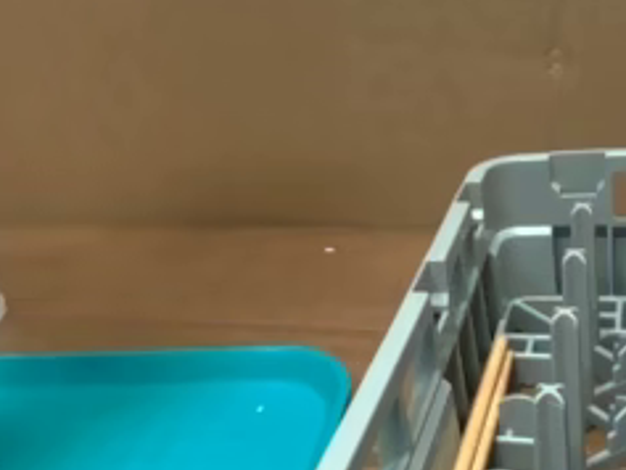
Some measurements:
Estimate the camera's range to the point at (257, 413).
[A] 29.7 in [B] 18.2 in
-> B
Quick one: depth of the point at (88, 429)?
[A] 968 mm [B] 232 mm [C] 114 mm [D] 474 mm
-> D
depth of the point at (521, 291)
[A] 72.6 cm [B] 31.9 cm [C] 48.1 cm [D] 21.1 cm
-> C
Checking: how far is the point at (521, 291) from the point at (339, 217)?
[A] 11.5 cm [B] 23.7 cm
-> B
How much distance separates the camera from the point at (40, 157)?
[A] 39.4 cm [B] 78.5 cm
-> B
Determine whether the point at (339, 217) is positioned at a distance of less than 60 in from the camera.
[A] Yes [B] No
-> A
